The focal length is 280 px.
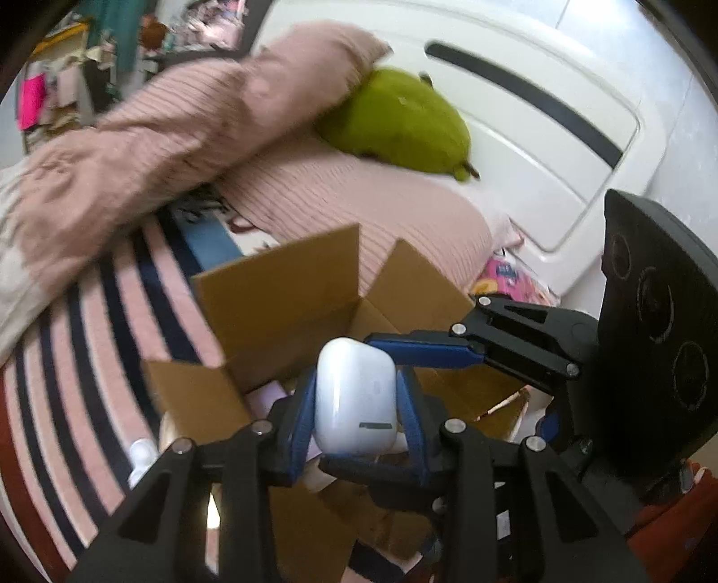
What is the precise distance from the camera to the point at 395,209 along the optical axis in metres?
0.387

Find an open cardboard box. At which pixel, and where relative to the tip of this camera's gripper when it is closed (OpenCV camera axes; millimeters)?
(278, 292), offset (-54, -43, 54)

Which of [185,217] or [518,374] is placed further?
[185,217]

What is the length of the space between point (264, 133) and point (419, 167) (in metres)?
0.303

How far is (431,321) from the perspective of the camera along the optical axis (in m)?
0.209

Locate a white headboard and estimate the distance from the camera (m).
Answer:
[539, 148], 0.424 m

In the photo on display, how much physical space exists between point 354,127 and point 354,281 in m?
0.397

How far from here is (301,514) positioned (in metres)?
0.117

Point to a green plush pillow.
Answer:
(400, 121)

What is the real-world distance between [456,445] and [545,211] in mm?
606

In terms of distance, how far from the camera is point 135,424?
0.197m

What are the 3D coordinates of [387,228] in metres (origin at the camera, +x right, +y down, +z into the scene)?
(0.041, -0.101, 0.359)

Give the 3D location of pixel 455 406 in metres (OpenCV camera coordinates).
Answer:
(0.079, 0.084, 0.203)

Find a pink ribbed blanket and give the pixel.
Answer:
(148, 130)

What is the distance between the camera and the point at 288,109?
13.90 inches

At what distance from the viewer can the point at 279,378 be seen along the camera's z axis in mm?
261

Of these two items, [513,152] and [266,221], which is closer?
[266,221]

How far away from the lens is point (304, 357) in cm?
26.6

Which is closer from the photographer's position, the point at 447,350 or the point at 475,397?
the point at 447,350

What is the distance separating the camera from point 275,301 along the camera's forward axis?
186mm

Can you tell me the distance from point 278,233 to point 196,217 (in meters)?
0.162
